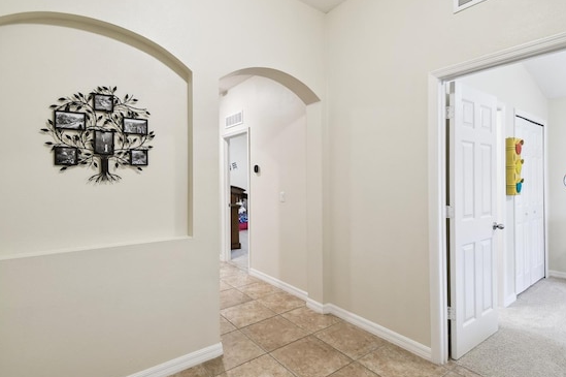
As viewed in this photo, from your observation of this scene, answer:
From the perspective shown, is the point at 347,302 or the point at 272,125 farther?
the point at 272,125

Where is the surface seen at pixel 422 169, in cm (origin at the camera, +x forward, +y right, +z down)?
(239, 112, -15)

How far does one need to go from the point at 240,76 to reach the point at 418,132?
297cm

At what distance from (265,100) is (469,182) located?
2.70 meters

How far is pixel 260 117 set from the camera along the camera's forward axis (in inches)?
167

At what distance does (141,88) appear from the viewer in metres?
2.12

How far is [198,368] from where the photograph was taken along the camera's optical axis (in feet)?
7.38

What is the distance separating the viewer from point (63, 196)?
1.85m

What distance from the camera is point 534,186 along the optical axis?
13.7ft

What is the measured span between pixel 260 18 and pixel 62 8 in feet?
5.06

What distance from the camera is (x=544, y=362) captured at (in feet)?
7.80

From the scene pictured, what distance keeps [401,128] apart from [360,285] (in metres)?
1.53

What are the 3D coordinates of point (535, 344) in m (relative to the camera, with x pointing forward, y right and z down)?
(2.63, 2.18, 1.34)

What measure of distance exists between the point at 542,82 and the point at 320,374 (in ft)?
15.9

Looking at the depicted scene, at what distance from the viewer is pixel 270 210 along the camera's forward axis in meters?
4.13

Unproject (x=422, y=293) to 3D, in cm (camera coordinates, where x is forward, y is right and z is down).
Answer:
(242, 112, 85)

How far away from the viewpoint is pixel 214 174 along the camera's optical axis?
241 cm

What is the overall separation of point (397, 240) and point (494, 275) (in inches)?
41.6

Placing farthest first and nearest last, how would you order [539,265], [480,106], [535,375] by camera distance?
[539,265], [480,106], [535,375]

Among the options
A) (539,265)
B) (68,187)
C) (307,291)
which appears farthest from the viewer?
(539,265)

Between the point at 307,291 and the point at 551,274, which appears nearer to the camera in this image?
the point at 307,291

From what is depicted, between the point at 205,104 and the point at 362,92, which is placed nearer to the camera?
the point at 205,104

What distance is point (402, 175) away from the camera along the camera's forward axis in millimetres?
2519
